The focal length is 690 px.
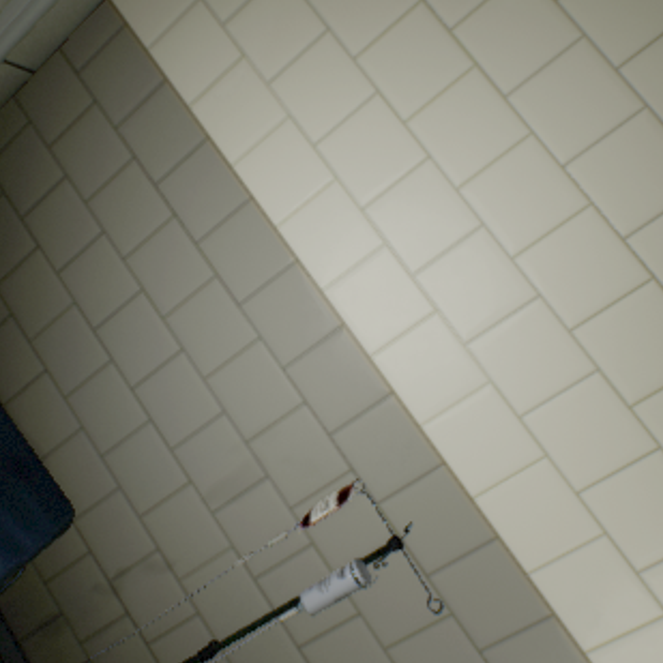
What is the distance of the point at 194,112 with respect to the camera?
2.17 metres

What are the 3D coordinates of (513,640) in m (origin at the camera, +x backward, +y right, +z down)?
(-2.13, 0.51, 0.88)

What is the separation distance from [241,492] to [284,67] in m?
1.37

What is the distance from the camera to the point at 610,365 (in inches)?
78.2

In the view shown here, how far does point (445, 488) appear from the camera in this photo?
212 cm

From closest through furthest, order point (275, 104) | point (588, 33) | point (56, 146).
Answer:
1. point (588, 33)
2. point (275, 104)
3. point (56, 146)

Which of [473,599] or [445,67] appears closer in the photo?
[445,67]

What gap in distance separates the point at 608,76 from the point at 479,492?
3.95 feet

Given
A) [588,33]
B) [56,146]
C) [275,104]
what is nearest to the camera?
[588,33]

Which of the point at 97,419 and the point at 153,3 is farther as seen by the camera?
the point at 97,419

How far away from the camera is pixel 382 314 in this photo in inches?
83.0

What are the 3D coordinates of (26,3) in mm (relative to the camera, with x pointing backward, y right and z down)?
(-1910, -922, -993)

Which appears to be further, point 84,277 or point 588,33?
point 84,277

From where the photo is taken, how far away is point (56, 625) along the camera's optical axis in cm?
250

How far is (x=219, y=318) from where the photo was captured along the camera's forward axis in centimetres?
223

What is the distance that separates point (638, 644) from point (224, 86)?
79.1 inches

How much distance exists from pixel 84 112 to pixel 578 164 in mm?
1583

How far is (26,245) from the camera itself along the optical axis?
2.37 m

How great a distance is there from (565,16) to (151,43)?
4.14ft

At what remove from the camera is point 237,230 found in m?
2.18

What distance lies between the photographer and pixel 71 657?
2503 mm

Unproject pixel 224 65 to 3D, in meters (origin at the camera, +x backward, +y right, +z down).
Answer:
(-2.13, -0.35, -0.86)
